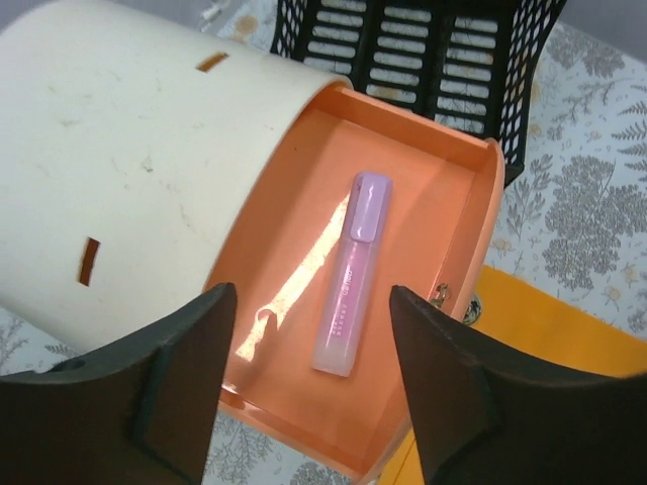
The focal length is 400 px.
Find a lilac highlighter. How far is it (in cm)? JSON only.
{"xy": [351, 275], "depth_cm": 21.9}
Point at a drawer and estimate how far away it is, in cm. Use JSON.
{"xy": [303, 333], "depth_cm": 22.3}
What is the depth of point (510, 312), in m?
0.39
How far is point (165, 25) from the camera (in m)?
0.22
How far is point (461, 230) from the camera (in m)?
0.21
